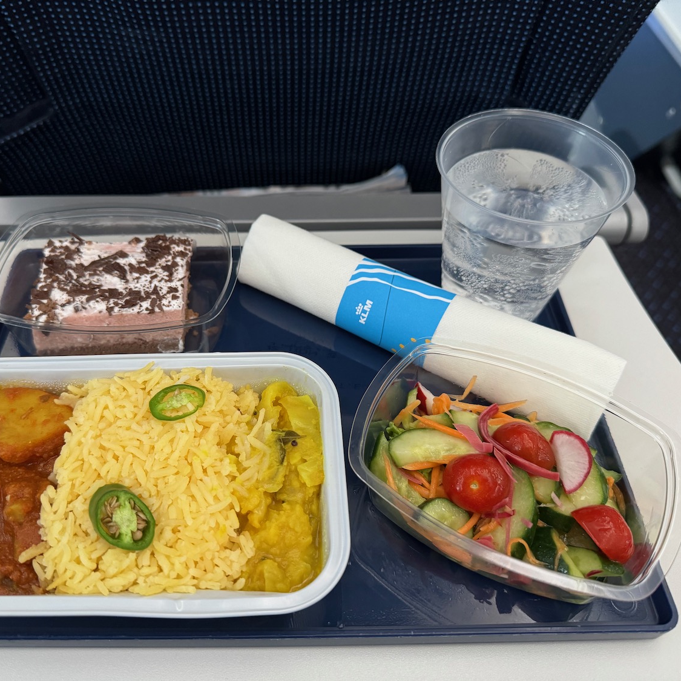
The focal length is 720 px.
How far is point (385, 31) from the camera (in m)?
0.347
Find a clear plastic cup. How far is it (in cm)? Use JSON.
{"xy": [523, 203], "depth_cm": 33.1}
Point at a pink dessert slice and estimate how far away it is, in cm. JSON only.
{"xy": [112, 294], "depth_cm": 32.1}
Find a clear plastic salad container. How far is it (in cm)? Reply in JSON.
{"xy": [588, 419], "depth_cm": 29.4}
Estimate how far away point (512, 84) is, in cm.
37.0
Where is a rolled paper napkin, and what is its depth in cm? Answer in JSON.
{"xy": [430, 319], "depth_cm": 31.5}
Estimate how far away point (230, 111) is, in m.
0.388
